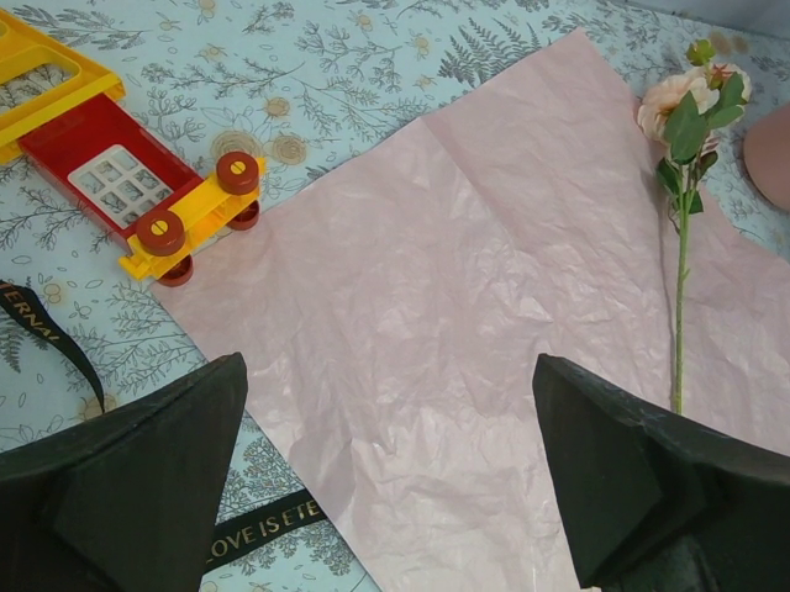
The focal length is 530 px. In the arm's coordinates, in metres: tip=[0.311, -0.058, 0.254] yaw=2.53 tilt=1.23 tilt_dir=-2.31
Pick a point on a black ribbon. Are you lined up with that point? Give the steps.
Black ribbon: at (19, 301)
Spot straight below the gripper: (276, 435)
Error right in the image ≈ -0.166 m
Error up in the image ≈ 0.074 m
Image right, in the arm's axes = (cos(yaw), sin(yaw)) = (cos(2.53), sin(2.53)) = (-0.819, 0.574)
Image up, in the arm's axes = (-sin(yaw), cos(yaw)) = (-0.574, -0.819)
Move = error right · image right + error up · image up = -0.166 · (-0.819, 0.574) + 0.074 · (-0.574, -0.819) = (0.093, -0.156) m
Target = tip + move = (0.311, -0.058) + (0.093, -0.156) = (0.404, -0.214) m
Distance to move = √(0.093² + (-0.156)²) = 0.182 m
Lined up (within 0.02 m)? 0.182 ≥ 0.02, so no
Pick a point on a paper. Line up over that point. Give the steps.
Paper: at (473, 253)
Spot straight below the gripper: (276, 435)
Error right in the image ≈ 0.152 m
Error up in the image ≈ 0.157 m
Image right, in the arm's axes = (cos(yaw), sin(yaw)) = (cos(2.53), sin(2.53)) = (-0.819, 0.574)
Image up, in the arm's axes = (-sin(yaw), cos(yaw)) = (-0.574, -0.819)
Move = error right · image right + error up · image up = 0.152 · (-0.819, 0.574) + 0.157 · (-0.574, -0.819) = (-0.215, -0.041) m
Target = tip + move = (0.311, -0.058) + (-0.215, -0.041) = (0.096, -0.099) m
Distance to move = √((-0.215)² + (-0.041)²) = 0.219 m
Lined up already (within 0.02 m)? 0.219 ≥ 0.02, so no
